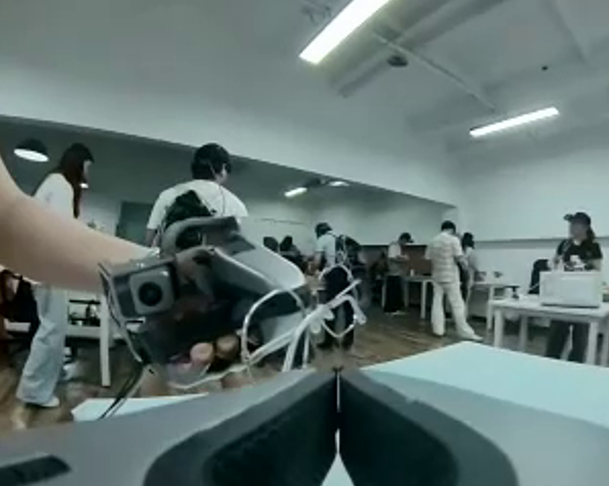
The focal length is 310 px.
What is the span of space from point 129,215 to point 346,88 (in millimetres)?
3300

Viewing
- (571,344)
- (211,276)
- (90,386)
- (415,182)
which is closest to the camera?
(211,276)

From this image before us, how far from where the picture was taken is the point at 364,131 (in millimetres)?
4022

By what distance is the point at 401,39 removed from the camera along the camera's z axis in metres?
2.737

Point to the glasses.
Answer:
(295, 313)

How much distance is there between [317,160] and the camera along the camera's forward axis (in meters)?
3.773

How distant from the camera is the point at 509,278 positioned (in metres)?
3.990

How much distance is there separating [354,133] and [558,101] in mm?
2631

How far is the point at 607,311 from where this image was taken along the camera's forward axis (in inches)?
57.19

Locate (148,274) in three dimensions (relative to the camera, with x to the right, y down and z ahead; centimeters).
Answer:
(-11.0, 2.3, 20.9)

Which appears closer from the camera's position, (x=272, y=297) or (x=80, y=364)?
(x=272, y=297)

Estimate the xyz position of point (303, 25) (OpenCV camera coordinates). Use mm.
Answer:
(-53, -2310, 2864)

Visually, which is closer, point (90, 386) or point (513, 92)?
point (90, 386)

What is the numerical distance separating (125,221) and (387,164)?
370.2 cm

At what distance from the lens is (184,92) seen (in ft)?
9.751

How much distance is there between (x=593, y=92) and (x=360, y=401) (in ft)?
15.299

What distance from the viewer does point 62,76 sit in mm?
2401

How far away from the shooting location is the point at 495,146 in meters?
4.254
